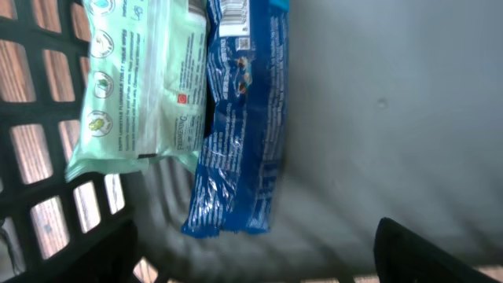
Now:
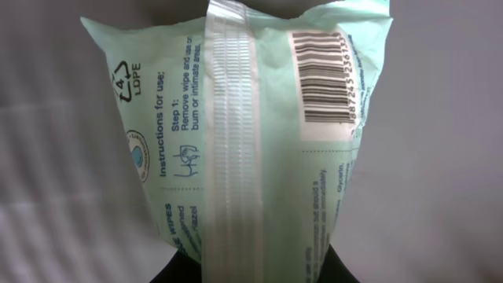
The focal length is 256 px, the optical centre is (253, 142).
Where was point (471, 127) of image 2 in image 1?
[487, 75]
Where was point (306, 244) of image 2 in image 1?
moved
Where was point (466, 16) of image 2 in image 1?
out of view
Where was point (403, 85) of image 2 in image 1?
[420, 40]
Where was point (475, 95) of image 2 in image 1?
[486, 49]
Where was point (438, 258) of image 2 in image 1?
[471, 196]
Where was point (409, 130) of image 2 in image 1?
[429, 75]
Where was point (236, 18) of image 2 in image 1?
out of view
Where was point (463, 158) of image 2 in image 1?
[483, 102]
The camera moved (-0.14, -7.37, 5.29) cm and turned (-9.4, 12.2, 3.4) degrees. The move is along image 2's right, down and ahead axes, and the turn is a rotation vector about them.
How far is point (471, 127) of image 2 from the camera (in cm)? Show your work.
In image 1: (487, 75)
Lens distortion: small
Without the rotation = (487, 75) rotated by (9.4, -12.2, -3.4) degrees = (407, 30)
Shift in y = 30 - 127 = -97 px
Pixels from centre = 30 - 142 = -112 px
Depth = (focal length × move down - pixels from centre × move ahead) / shift = (256 × (-7.37) - (-112) × 5.29) / (-97) = (-1886.72 - (-592.48)) / (-97) = -1294.24 / (-97) = 13.3 cm
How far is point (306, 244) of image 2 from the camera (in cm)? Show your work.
In image 1: it moved, so can't triangulate
Depth by eye ≈ 6.5 cm
